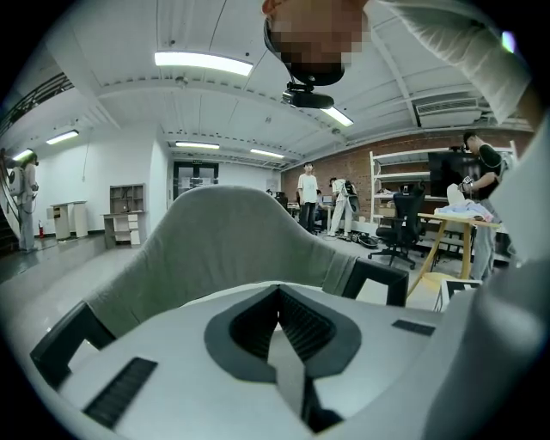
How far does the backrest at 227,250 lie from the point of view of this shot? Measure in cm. 30.2 cm
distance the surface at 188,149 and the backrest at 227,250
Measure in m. 4.795 m
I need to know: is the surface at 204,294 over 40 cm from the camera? No
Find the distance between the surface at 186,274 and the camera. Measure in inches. 9.5 in
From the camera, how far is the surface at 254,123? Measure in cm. 282.4 cm
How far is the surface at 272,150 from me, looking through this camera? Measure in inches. 169.8 in
